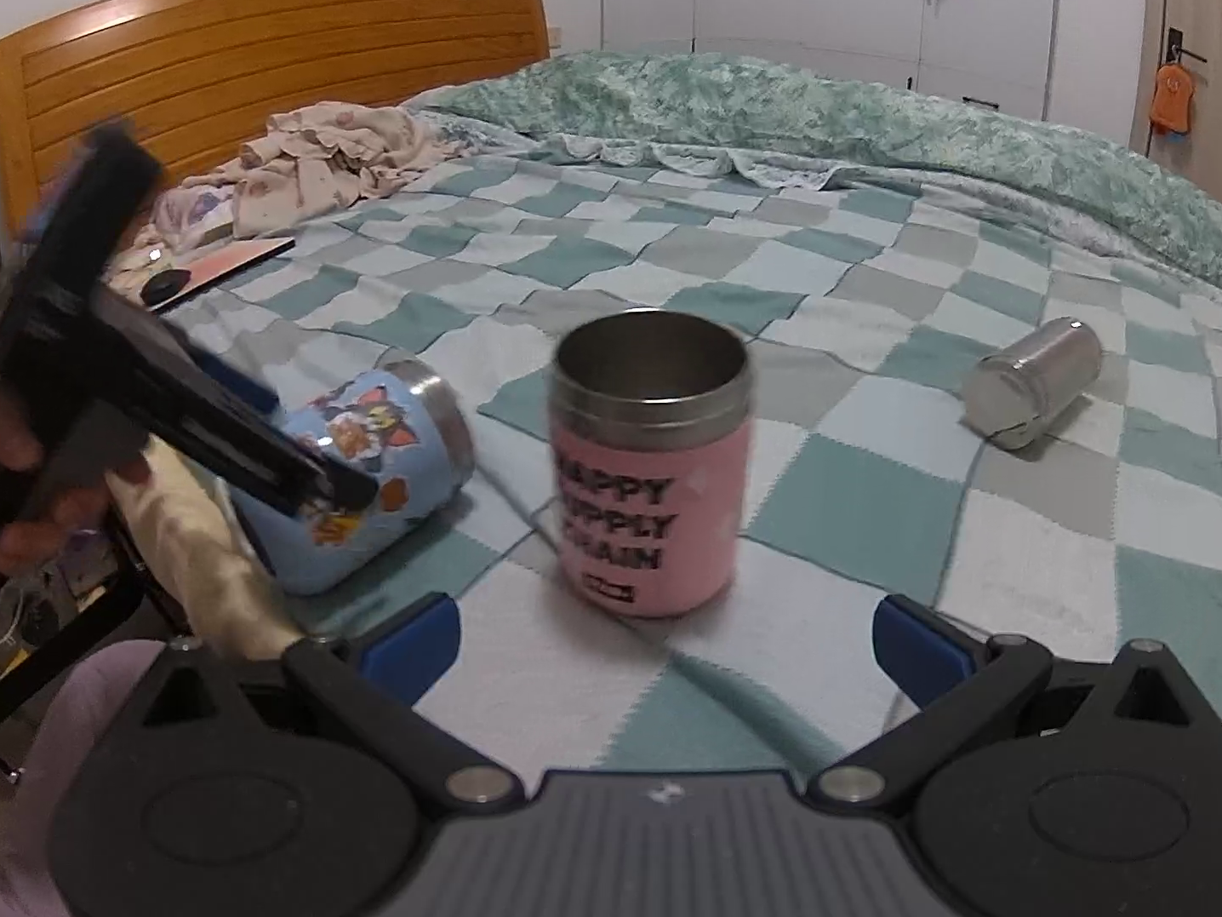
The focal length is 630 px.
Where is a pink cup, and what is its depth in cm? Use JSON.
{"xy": [650, 465], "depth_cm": 22.0}
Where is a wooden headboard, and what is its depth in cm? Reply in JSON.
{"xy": [267, 56], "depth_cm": 109.3}
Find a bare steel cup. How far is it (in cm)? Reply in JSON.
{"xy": [1033, 384], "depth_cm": 36.2}
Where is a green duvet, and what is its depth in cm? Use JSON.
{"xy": [837, 116], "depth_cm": 96.2}
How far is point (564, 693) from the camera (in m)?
0.238
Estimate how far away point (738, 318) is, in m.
0.526
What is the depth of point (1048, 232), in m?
0.749
